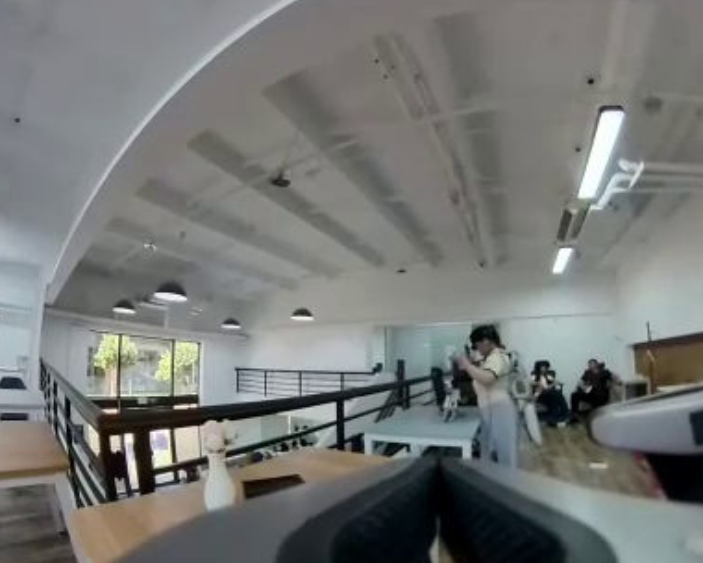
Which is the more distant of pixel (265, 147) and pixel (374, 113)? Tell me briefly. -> Pixel (265, 147) is farther.
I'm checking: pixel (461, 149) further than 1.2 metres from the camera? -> Yes
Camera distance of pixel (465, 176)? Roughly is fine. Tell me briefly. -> Approximately 3.2 metres.
